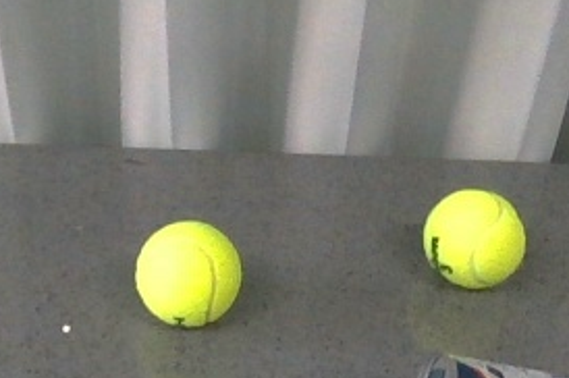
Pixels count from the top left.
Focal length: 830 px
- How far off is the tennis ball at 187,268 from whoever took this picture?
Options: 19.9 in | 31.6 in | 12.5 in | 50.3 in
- 19.9 in
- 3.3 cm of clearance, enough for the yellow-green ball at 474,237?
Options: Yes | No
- No
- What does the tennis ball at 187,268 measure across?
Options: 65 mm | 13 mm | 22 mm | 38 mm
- 65 mm
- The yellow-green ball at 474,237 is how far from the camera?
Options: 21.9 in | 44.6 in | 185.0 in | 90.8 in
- 21.9 in
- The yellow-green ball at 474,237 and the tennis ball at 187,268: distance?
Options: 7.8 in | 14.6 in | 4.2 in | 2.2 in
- 7.8 in
